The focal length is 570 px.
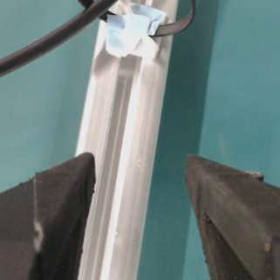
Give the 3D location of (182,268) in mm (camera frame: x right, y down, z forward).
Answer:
(17, 52, 229)

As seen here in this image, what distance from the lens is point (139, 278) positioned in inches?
8.88

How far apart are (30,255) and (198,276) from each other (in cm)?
16.3

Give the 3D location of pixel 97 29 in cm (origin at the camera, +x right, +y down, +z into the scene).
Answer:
(-1.9, -4.9, 25.1)

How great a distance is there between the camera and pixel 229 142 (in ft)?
0.803

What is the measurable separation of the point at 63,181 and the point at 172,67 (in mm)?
146

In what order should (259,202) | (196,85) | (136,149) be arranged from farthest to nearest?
(196,85) > (136,149) > (259,202)

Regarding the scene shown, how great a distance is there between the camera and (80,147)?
220mm

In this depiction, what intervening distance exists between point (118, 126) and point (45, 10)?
0.071 meters

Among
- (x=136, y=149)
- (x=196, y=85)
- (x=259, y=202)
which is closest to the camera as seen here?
(x=259, y=202)

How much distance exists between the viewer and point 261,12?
0.263 metres

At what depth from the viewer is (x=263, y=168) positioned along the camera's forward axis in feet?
0.799

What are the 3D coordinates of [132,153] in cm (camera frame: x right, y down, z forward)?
(-0.3, 0.5, 21.1)

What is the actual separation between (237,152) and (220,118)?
1.6 cm

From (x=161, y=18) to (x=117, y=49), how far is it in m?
0.021

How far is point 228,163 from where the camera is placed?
242mm

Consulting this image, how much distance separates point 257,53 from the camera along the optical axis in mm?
257

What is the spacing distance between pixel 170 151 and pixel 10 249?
0.167 meters

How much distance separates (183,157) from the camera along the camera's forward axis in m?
0.241

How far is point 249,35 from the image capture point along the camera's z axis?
0.259m

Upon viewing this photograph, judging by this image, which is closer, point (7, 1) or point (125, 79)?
point (125, 79)

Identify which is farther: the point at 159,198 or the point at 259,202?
the point at 159,198

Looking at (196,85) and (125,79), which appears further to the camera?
(196,85)
